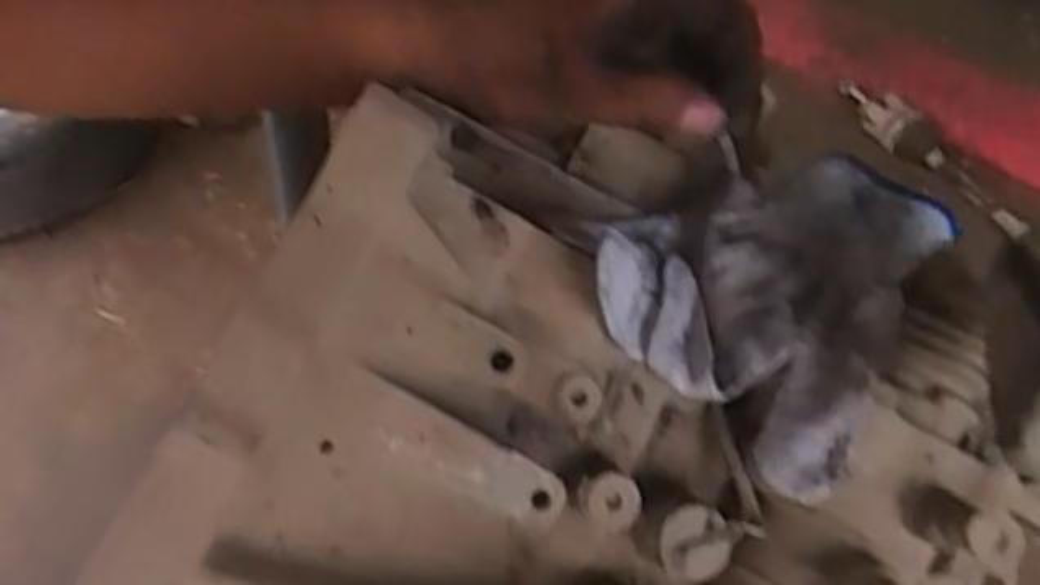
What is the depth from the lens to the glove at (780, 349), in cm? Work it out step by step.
Opposite edges: (905, 185), (757, 484)
Real size parallel to the image plane ≈ 12.2 cm
Size in pixels = sqrt((905 - 757)^2 + (484 - 185)^2) = 334 px
Focal length ≈ 960 px
Depth = focal length * real size / size in pixels = 960 * 12.2 / 334 = 35.1 cm
